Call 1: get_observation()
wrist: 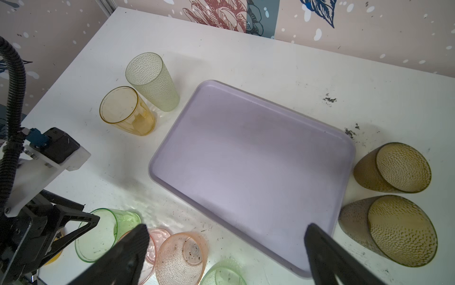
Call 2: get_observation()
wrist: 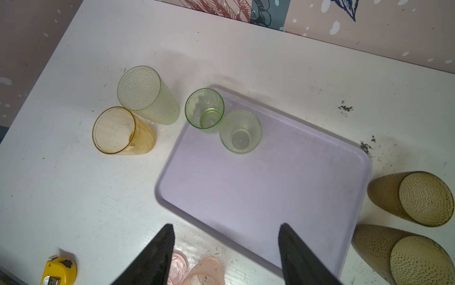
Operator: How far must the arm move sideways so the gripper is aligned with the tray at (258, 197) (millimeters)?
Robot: Right: 67 mm
